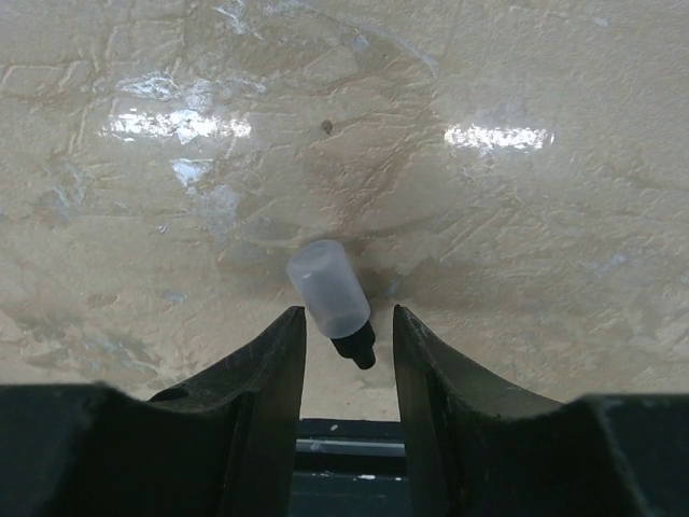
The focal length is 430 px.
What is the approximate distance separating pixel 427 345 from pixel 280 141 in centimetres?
7.7

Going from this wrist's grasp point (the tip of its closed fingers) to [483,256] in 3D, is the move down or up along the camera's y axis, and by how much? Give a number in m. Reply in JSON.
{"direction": "up", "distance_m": 0.021}

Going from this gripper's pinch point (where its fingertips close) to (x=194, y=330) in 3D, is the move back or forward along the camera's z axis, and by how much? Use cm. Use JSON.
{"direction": "forward", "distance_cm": 2.8}

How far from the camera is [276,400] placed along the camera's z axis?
3.51 inches

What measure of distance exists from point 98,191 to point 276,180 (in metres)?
0.063

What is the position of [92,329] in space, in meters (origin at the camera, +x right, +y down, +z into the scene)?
(-0.112, 0.027, 0.180)

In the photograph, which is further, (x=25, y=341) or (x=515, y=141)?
(x=25, y=341)

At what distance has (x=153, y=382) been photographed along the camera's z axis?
197 millimetres

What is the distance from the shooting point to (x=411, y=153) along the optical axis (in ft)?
0.435

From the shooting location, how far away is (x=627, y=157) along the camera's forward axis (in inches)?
5.11

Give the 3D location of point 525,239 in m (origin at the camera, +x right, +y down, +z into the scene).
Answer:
(0.060, -0.009, 0.147)

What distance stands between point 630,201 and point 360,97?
3.72 inches

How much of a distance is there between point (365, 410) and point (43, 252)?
5.90 inches

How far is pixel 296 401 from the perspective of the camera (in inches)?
4.72

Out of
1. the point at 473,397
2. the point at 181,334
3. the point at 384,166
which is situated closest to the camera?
the point at 473,397

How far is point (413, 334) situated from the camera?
0.112 metres

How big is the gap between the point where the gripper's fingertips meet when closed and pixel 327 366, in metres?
0.046

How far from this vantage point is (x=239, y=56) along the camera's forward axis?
4.71 inches

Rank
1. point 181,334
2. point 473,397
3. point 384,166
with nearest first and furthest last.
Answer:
point 473,397, point 384,166, point 181,334

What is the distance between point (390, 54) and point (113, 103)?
85 millimetres

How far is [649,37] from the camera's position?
112 millimetres

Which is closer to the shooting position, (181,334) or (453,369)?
(453,369)

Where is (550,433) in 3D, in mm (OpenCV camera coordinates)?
(18, 15, 38)

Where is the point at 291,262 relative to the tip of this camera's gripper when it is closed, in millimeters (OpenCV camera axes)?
(-21, -19, 1)

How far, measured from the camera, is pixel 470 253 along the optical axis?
151mm

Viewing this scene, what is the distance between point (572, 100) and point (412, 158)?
0.048 metres
